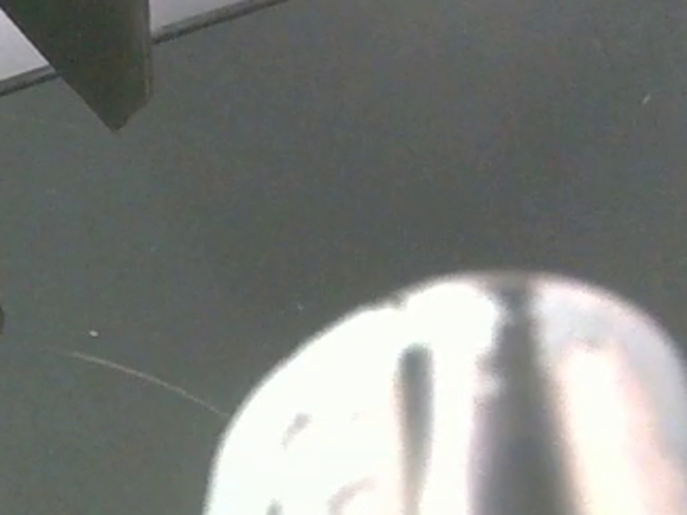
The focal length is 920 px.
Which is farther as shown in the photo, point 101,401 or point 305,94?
point 305,94

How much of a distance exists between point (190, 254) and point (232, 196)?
0.037 meters

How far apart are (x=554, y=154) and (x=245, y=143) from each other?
13.7cm

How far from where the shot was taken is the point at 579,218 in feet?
1.292

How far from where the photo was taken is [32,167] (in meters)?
0.402

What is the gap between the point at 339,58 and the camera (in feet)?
1.520

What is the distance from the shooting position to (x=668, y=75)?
46.3cm

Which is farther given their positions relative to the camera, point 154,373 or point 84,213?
point 84,213

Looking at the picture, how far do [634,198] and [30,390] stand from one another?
0.259 metres

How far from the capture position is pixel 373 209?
15.43 inches

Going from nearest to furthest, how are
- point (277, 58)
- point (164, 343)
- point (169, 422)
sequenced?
point (169, 422) → point (164, 343) → point (277, 58)

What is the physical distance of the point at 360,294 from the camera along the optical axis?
360 mm

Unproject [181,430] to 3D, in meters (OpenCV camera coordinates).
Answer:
(-0.056, 0.060, 0.314)

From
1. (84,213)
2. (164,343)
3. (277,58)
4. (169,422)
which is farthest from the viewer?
(277,58)

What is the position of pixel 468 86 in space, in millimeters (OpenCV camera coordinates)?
(59, -81, 452)

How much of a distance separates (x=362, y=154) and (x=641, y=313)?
136 millimetres

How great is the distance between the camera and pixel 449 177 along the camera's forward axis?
407 mm

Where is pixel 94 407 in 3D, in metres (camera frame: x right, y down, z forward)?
(-0.089, 0.053, 0.319)

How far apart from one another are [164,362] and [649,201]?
215 mm

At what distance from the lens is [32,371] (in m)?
0.328

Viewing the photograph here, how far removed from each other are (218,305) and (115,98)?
0.170 metres

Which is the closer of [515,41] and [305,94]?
[305,94]

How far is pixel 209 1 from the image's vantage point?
1.707 feet
